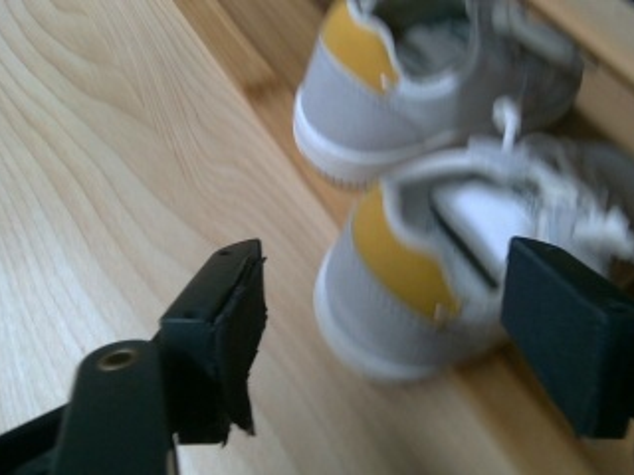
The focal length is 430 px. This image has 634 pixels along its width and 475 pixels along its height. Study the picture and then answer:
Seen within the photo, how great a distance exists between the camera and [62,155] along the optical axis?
8.67 inches

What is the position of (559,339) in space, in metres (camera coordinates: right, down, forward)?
(0.044, 0.018, 0.074)

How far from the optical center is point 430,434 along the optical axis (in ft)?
0.536

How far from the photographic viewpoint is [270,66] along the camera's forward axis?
25.1cm

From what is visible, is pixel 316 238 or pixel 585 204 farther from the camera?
pixel 316 238

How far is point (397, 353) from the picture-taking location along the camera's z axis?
0.477ft

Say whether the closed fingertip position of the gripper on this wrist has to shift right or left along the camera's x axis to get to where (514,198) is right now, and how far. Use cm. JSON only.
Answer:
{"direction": "right", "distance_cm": 4.7}

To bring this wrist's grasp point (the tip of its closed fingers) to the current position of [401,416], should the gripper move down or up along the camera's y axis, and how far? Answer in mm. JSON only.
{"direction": "down", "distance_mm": 64}

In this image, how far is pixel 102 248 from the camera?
0.197 meters

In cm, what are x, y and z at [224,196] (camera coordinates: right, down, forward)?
(-4.4, -1.9, 21.1)

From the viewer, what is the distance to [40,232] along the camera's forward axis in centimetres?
20.0

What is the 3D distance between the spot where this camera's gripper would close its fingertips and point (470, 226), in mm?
44

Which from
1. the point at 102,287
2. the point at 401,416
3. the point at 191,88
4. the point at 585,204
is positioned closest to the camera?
the point at 585,204

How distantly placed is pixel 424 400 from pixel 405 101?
0.121 metres

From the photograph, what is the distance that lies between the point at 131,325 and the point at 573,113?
0.258 meters

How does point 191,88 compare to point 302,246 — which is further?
point 191,88

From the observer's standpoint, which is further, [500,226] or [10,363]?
[10,363]

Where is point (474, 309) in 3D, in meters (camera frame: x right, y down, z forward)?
(0.048, 0.022, 0.128)

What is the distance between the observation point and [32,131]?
8.93 inches

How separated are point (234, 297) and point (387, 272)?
63 mm

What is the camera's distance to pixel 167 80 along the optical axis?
0.246 metres

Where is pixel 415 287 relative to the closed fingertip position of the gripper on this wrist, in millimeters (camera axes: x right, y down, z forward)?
(12, 9, 16)

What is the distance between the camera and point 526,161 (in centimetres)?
13.6

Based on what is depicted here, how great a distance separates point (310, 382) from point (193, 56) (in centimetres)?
19.7

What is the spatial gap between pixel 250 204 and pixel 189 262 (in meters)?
0.039

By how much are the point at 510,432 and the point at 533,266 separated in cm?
11.0

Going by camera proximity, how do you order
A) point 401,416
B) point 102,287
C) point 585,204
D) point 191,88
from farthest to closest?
point 191,88 > point 102,287 > point 401,416 > point 585,204
